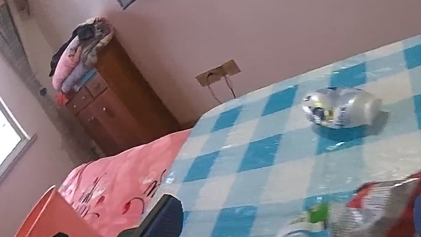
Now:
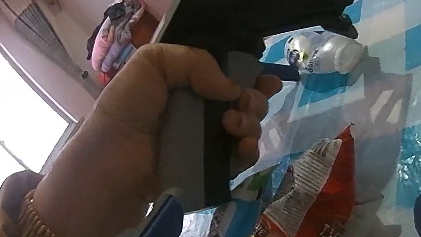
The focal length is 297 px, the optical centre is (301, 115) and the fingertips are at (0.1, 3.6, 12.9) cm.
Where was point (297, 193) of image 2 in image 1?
[380, 219]
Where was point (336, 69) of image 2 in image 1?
[366, 123]
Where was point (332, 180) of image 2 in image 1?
[406, 209]
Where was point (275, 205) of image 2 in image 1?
[357, 231]
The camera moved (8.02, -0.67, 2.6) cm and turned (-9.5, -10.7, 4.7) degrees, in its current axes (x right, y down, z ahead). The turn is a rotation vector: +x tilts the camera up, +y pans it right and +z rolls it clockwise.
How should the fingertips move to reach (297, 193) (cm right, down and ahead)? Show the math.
Same point in image 1: (380, 219)
Lens distortion: noticeable, but triangulation still works here
Without the rotation = (380, 219) rotated by (9.5, 10.7, -4.7) degrees = (445, 162)
Parallax in x = 445 − 297 = 148 px
Pixels from centre = 445 − 301 = 144 px
Depth = (focal length × move right − pixels from centre × move ahead) ÷ parallax = (297 × 8.02 − 144 × 2.6) ÷ 148 = (2381.94 − 374.4) ÷ 148 = 2007.54 ÷ 148 = 13.6 cm
Right of the camera = (x − centre x) × depth ÷ focal length = (297 − 301) × 13.6 ÷ 297 = -0.2 cm
Down from the camera = (y − centre y) × depth ÷ focal length = (193 − 115) × 13.6 ÷ 297 = 3.6 cm
Offset = (right, down, depth) − fingertips = (-0.2, 3.6, 13.6) − (0.1, 3.6, 12.9) = (-0.3, 0.0, 0.7) cm
Between the fingers? maybe
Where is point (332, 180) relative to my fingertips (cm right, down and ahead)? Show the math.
Same point in image 1: (406, 209)
Lens distortion: too large to triangulate
Depth ≈ 12.4 cm
Right of the camera = (x − centre x) × depth ÷ focal length = (332 − 301) × 12.4 ÷ 297 = 1.3 cm
Down from the camera = (y − centre y) × depth ÷ focal length = (180 − 115) × 12.4 ÷ 297 = 2.7 cm
Offset = (right, down, depth) − fingertips = (1.3, 2.7, 12.4) − (0.1, 3.6, 12.9) = (1.2, -0.9, -0.5) cm
Between the fingers? yes
